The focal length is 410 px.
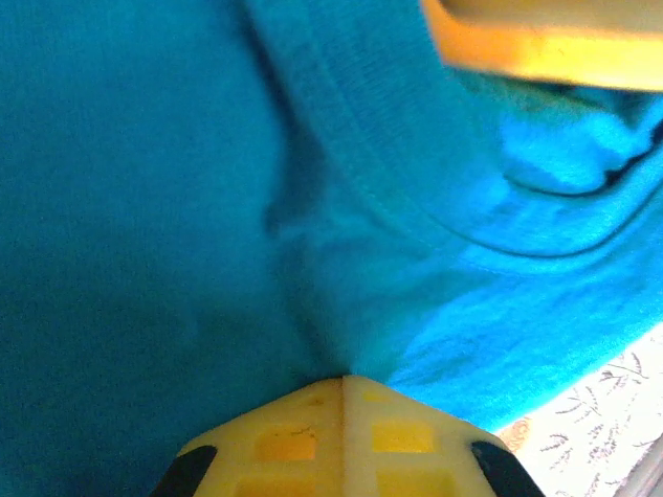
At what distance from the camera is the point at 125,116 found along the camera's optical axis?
68mm

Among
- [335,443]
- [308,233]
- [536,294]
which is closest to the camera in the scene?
[335,443]

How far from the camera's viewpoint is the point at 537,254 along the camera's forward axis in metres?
0.116

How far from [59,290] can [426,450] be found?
69 mm

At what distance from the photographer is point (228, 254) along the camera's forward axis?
0.082m

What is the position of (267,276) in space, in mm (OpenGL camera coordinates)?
(-13, -6, -86)

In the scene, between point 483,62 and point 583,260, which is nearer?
point 483,62

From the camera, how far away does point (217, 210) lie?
7.8cm

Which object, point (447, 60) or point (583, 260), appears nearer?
point (447, 60)

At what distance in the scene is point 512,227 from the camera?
10.9 cm

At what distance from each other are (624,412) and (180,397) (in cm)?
26.1

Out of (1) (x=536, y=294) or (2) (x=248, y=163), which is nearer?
(2) (x=248, y=163)

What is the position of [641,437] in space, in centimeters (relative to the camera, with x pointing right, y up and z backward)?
(19.6, -12.0, -25.3)

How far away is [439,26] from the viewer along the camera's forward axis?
7.4 cm

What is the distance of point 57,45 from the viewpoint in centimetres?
6.1

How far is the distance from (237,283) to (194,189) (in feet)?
0.068

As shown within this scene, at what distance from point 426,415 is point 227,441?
0.112ft

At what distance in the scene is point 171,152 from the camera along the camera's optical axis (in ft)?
0.238

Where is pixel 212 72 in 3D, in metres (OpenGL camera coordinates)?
(-0.021, 0.031, -0.071)

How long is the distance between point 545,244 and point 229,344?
9.0 centimetres

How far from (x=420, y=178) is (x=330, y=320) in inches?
1.49

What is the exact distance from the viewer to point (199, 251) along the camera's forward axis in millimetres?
79

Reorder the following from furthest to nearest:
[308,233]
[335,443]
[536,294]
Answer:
[536,294] > [308,233] > [335,443]
